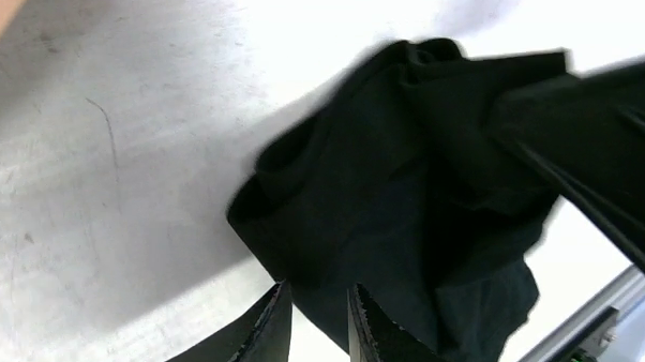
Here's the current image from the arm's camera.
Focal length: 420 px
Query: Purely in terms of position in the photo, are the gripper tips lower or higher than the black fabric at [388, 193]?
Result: The gripper tips are lower in the photo.
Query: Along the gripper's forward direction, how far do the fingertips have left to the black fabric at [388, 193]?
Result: Looks like 4.4 centimeters.
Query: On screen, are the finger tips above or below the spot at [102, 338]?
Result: In the photo, the finger tips are above the spot at [102, 338].
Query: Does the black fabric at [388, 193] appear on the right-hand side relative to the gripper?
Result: yes
